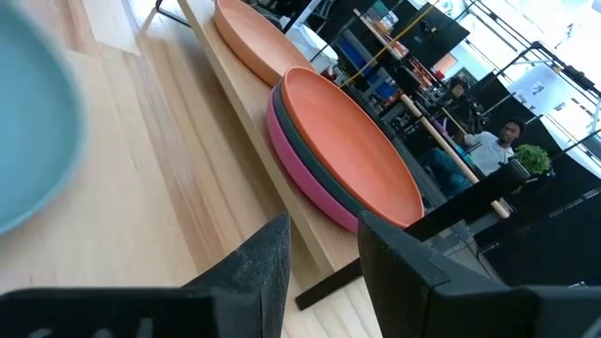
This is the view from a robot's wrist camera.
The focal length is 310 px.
Robot, is the light turquoise plate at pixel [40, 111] under 50 centimeters from your finger tips?
Yep
